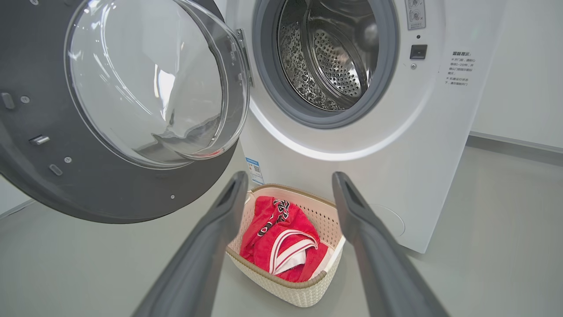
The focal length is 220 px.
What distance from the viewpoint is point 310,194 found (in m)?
0.59

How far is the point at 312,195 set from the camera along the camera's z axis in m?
0.58

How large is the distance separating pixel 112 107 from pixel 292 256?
478mm

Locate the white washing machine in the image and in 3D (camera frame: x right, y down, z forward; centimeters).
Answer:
[396,145], at (23.5, -6.1, 43.7)

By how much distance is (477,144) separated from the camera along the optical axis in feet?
3.06

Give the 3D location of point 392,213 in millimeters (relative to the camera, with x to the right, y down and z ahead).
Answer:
(278, 92, 535)

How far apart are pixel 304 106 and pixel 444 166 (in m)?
0.34

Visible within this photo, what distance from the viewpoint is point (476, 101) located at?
1.062ft

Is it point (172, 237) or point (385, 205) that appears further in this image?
point (172, 237)

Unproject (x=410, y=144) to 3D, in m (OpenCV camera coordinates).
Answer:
(0.253, -0.061, 0.420)

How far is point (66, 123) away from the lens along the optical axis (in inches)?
10.13

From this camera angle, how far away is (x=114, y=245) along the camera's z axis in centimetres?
75.2

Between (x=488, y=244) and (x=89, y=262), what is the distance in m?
1.21

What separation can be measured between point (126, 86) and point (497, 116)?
1.13 meters

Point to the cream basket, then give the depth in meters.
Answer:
(299, 295), 0.452 meters

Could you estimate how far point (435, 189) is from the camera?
0.44 meters

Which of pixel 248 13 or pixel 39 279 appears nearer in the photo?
pixel 248 13

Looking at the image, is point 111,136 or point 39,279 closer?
point 111,136

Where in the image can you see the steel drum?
(330, 57)

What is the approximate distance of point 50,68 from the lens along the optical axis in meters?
0.24
